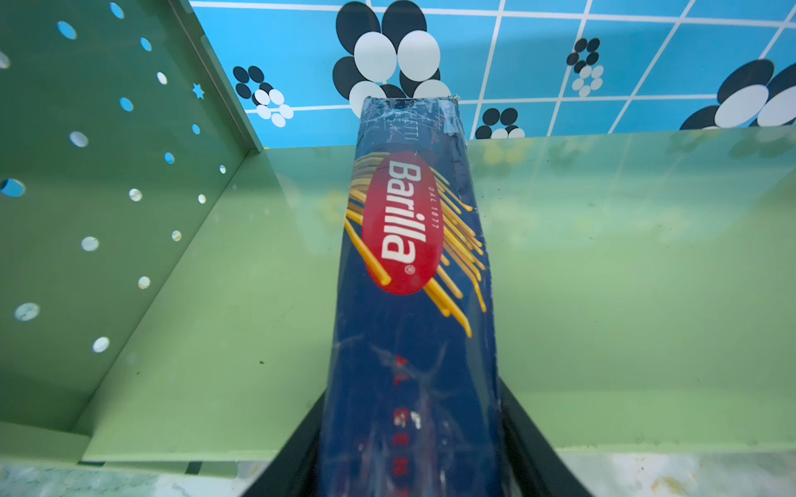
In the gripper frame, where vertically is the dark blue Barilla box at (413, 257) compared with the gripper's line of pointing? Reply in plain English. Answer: That's 1.4 inches up, gripper frame.
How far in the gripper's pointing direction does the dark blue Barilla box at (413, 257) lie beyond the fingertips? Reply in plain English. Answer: 0.8 inches from the fingertips.
